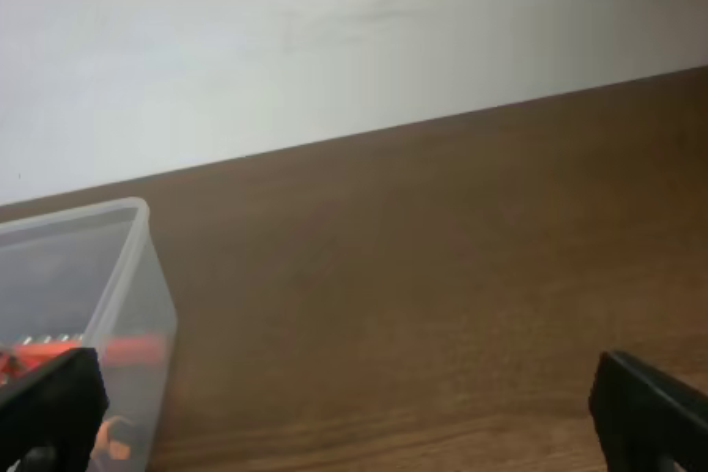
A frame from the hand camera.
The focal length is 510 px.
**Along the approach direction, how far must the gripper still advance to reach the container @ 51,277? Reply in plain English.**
Depth-wise, along the approach, the container @ 51,277 lies in front of the fingers by 22.2 cm.

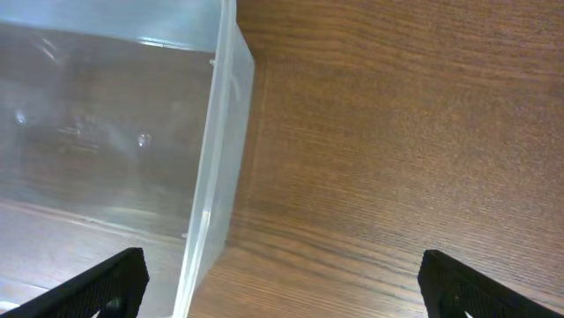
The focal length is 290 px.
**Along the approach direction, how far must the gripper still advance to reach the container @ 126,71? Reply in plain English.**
Depth-wise, along the approach, the container @ 126,71 lies in front of the fingers by 18.1 cm.

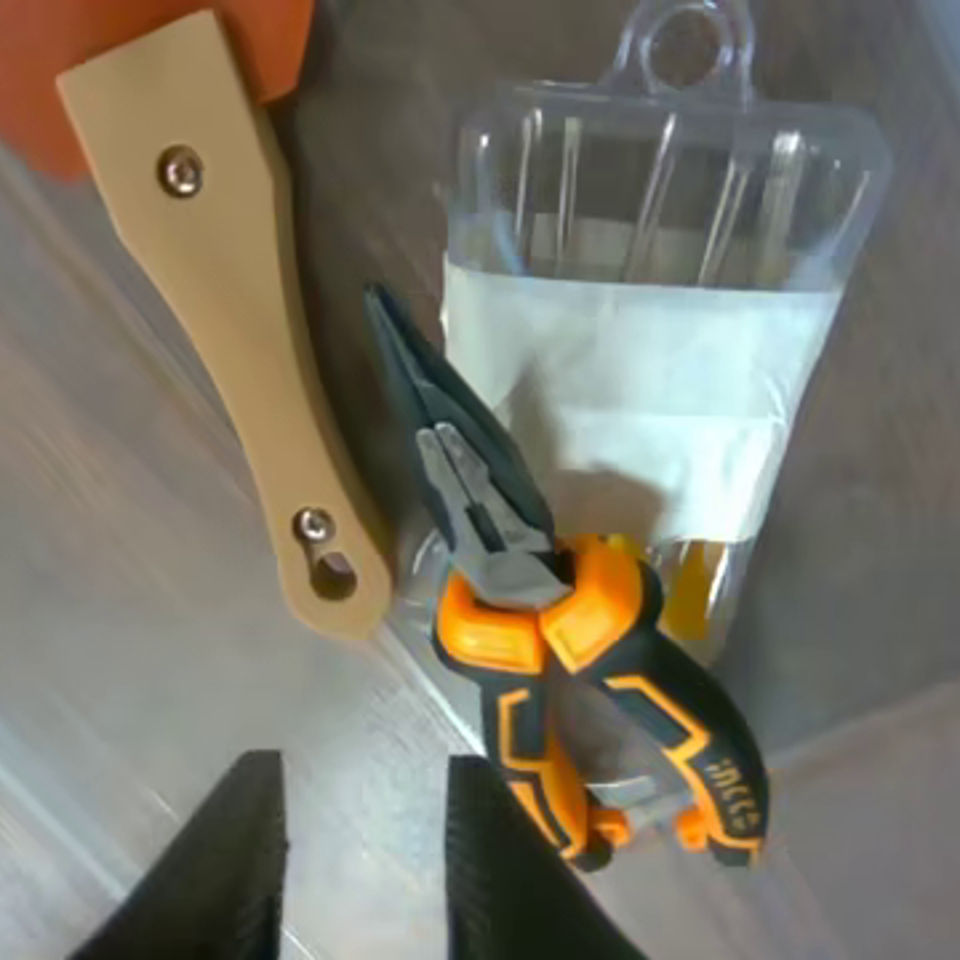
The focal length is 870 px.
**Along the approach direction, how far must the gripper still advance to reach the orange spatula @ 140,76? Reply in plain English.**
Depth-wise, along the approach, the orange spatula @ 140,76 lies in front of the fingers by 10.7 cm.

